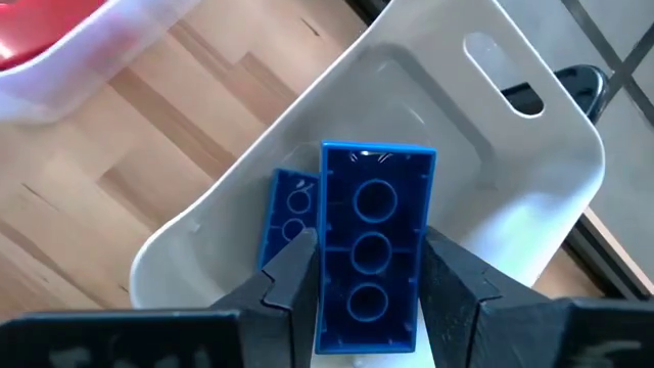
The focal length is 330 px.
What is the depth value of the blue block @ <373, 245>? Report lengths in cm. 9.8cm
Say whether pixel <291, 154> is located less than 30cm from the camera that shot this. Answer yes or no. yes
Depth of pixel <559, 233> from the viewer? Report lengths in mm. 163mm
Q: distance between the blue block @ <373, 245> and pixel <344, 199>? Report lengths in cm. 1.6cm
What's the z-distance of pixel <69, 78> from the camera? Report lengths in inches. 5.9in
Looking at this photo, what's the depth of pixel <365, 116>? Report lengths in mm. 218mm
